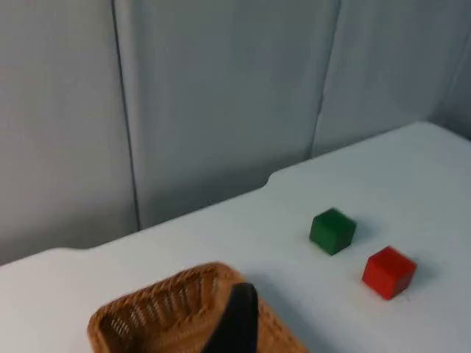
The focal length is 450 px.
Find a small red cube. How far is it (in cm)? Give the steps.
Position in the image: (388, 271)
Edge pixels: (369, 257), (407, 287)
Span in the image = √((407 - 369)² + (287 - 257)²) = 48 px
Physical span ≈ 6.9 cm
Depth = focal length · physical span / span in the image = 450 · 6.9 / 48 = 64.7 cm
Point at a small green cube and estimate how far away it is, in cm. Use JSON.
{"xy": [332, 231], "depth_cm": 71.5}
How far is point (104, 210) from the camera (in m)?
0.770
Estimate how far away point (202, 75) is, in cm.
73.6
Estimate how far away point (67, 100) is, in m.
0.635
